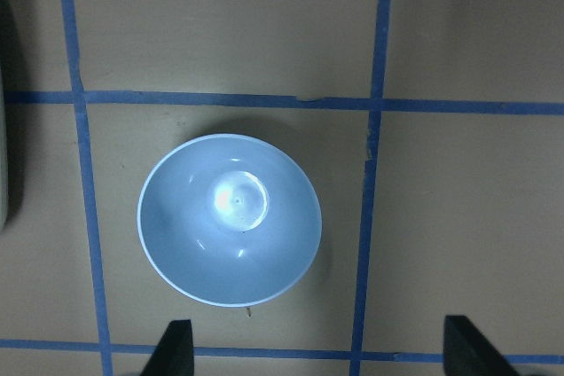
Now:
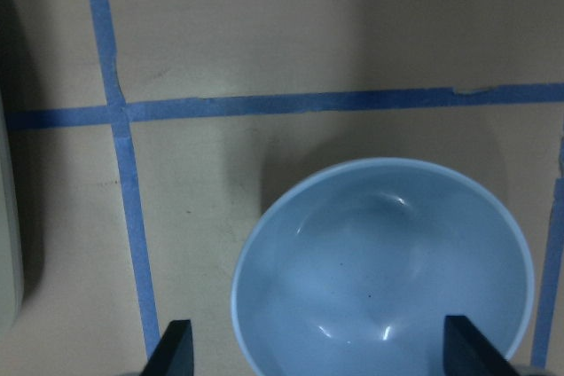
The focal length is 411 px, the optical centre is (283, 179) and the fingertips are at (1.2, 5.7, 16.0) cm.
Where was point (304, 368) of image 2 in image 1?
[188, 270]
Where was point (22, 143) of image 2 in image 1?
[14, 112]
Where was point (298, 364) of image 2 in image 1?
[184, 268]
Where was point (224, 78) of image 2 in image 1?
[149, 79]
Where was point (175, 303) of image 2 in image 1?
[112, 230]
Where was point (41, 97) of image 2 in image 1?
[28, 83]
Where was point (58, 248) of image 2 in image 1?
[33, 186]
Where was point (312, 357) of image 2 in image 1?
[195, 265]
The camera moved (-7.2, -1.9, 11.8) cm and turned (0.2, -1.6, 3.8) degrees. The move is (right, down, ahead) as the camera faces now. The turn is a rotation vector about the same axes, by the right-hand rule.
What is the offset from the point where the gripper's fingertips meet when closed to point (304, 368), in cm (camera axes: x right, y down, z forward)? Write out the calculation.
In image 1: (188, 270)
Lens distortion: small
Corrected for the turn = (188, 270) rotated by (-0.2, 1.6, -3.8) degrees = (206, 277)
Parallax in x = 206 - 304 = -98 px
Pixels from centre = 206 - 283 = -77 px
Depth = (focal length * move right - pixels from centre * move ahead) / parallax = (411 * (-7.2) - (-77) * 11.8) / (-98) = (-2959.2 - (-908.6)) / (-98) = -2050.6 / (-98) = 20.9 cm
Right of the camera = (x - centre x) * depth / focal length = (304 - 283) * 20.9 / 411 = 1.1 cm
Down from the camera = (y - centre y) * depth / focal length = (368 - 179) * 20.9 / 411 = 9.6 cm
From the fingertips = (right, down, depth) - fingertips = (1.1, 9.6, 20.9) - (1.2, 5.7, 16.0) = (-0.1, 3.9, 4.9) cm
Is that point where the fingertips would close? no
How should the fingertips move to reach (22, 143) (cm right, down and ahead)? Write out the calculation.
In image 1: (14, 112)
Lens distortion: small, but the parallax is too slight for a reliable depth
Estimated depth: about 22.3 cm
Right of the camera = (x - centre x) * depth / focal length = (22 - 283) * 22.3 / 411 = -14.2 cm
Down from the camera = (y - centre y) * depth / focal length = (143 - 179) * 22.3 / 411 = -2.0 cm
From the fingertips = (right, down, depth) - fingertips = (-14.2, -2.0, 22.3) - (1.2, 5.7, 16.0) = (-15.4, -7.7, 6.3) cm
Is that point where the fingertips would close? no
